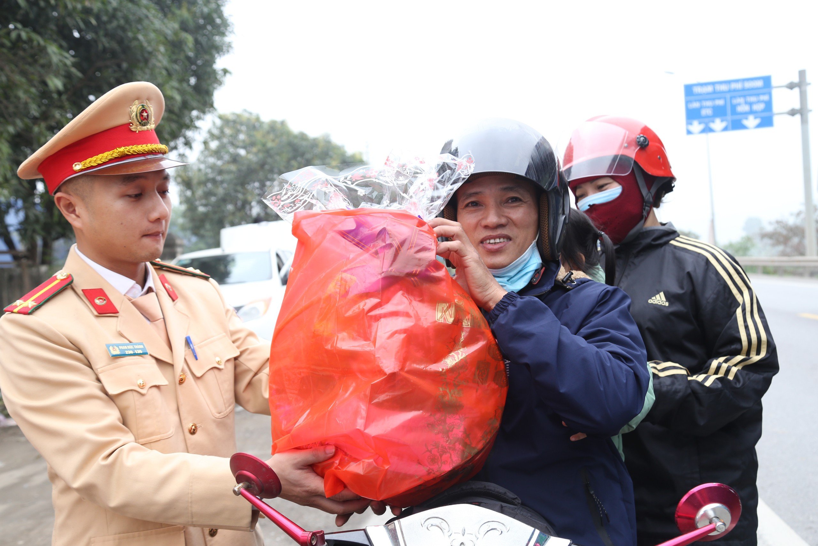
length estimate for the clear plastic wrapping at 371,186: 0.36 m.
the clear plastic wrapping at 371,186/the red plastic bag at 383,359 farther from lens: The clear plastic wrapping.
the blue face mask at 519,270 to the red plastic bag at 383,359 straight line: 0.43 m.
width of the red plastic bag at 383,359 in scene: 0.35 m.
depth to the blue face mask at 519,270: 1.47 m.
